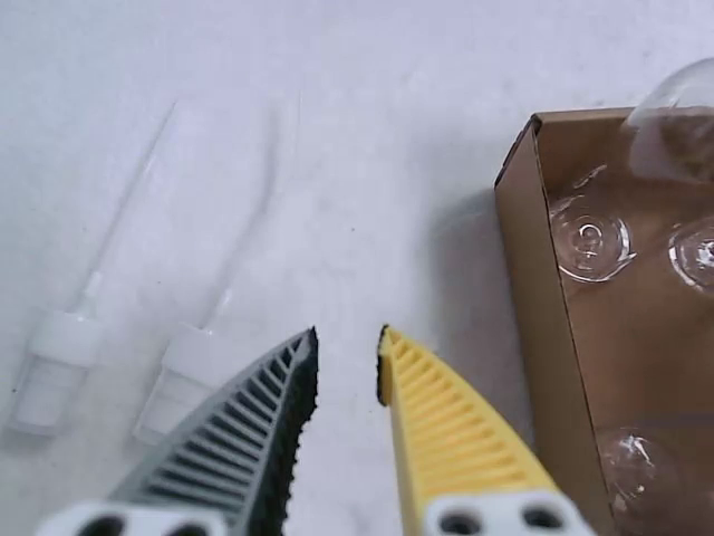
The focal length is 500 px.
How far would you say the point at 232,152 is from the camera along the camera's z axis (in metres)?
0.232

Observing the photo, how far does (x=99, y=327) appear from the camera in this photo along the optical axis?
0.190m

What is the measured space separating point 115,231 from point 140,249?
1.4 cm

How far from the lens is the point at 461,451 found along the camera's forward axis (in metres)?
0.088

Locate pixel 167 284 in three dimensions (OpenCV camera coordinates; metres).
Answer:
(-0.078, 0.006, 0.208)

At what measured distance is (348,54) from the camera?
255 mm

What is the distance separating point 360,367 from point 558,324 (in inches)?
2.97

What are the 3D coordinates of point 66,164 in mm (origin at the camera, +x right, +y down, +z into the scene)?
(-130, -47, 226)

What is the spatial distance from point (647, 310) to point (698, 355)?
2.6 cm

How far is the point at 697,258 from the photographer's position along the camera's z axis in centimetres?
22.0

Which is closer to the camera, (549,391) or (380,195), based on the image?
(549,391)

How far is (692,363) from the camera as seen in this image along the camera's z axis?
203 mm

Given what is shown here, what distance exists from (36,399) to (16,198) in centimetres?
9.4

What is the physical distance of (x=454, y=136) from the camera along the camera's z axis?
239 mm

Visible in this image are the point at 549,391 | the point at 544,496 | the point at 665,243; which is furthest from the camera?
the point at 665,243

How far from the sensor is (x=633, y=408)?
7.74 inches

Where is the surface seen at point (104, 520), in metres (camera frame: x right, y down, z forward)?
(-0.035, 0.035, 0.070)

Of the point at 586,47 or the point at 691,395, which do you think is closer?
the point at 691,395

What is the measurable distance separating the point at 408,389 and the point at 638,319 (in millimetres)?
147

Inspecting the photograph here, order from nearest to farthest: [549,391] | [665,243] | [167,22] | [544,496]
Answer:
[544,496] → [549,391] → [665,243] → [167,22]

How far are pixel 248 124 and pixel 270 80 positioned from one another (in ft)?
0.089

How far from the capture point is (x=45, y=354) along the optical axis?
179mm

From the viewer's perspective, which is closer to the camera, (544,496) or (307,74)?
(544,496)
